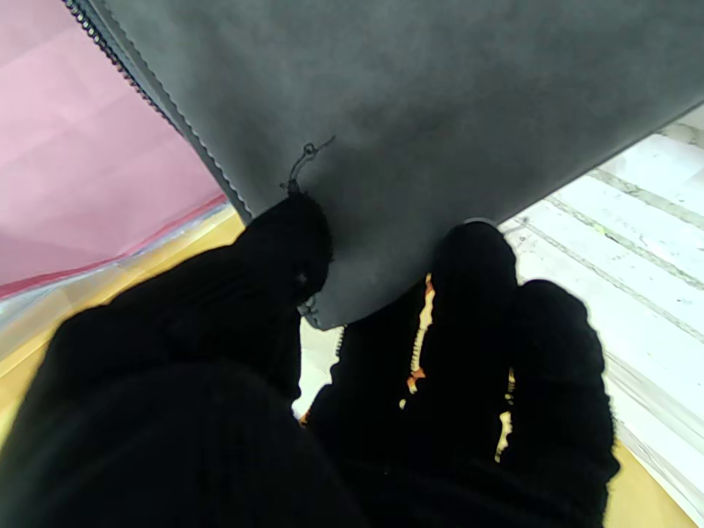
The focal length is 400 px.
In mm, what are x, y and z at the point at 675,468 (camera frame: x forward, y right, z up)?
(408, 307, -195)

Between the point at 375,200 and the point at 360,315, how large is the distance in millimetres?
38

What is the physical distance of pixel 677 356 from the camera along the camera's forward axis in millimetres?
287

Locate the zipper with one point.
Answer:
(124,69)

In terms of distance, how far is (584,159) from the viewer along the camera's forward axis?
4.73 inches

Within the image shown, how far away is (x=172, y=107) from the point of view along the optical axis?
0.132 metres

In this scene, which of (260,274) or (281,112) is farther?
(281,112)

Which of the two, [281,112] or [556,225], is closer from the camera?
[281,112]

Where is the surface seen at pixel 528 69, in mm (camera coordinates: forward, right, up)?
(114, 47, 53)

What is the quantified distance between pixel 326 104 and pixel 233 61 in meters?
0.034

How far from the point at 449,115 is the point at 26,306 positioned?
66.8cm

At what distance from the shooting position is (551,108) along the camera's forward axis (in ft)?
0.382

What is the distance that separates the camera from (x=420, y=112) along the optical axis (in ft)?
0.393

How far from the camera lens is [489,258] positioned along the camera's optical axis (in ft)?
0.353

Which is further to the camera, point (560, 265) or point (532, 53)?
point (560, 265)

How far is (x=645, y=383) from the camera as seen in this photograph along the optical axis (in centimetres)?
35.1

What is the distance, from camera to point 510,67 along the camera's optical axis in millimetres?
115

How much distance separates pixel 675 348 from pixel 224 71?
1.048 feet
